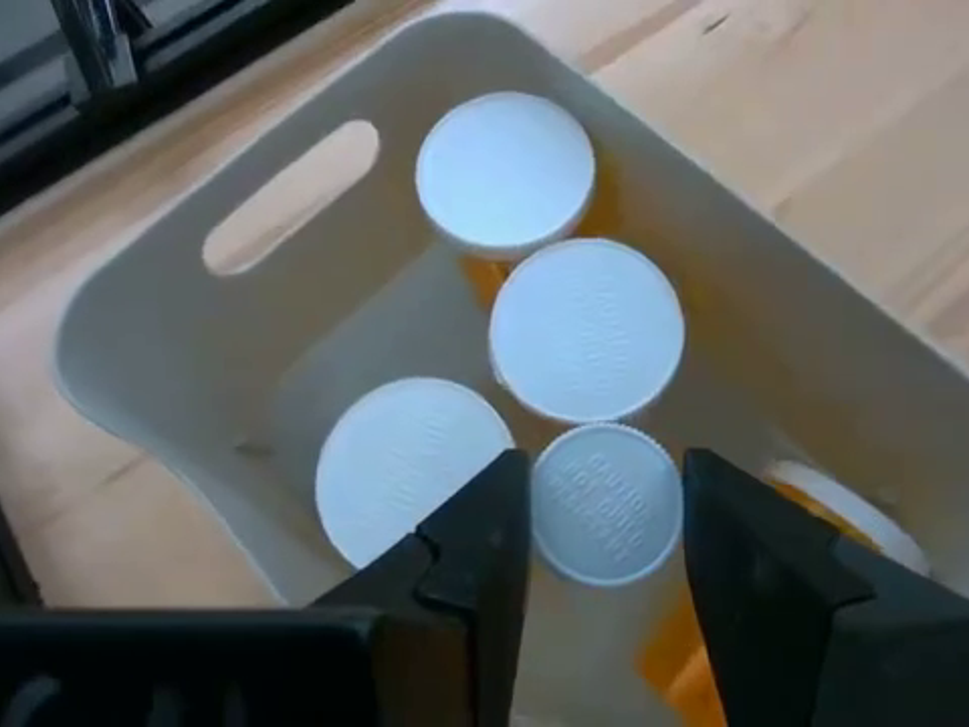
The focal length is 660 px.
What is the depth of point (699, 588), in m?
0.091
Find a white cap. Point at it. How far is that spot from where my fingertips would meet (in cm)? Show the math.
Where the fingertips would meet: at (614, 483), depth ≈ 11.0 cm
White cap: at (606, 503), depth ≈ 10.4 cm
Ahead = object depth - fingertip depth = 10.4 - 11.0 = -0.6 cm
Right of the fingertips ≈ -0.2 cm
Down from the fingertips ≈ 0.2 cm
Distance = √(ahead² + right² + down²) = √((-0.6)² + (-0.2)² + 0.2²) = 0.7 cm
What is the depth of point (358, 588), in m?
0.062
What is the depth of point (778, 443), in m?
0.214
